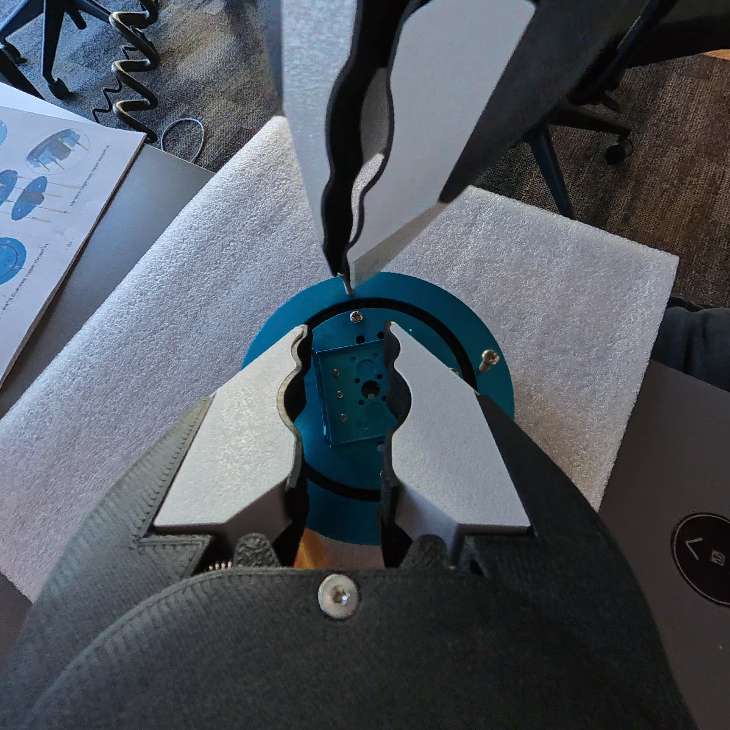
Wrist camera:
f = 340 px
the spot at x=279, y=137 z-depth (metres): 0.237
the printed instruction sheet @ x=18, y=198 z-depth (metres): 0.227
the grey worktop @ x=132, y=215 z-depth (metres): 0.223
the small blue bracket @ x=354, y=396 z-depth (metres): 0.147
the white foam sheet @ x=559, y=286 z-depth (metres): 0.191
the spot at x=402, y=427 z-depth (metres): 0.085
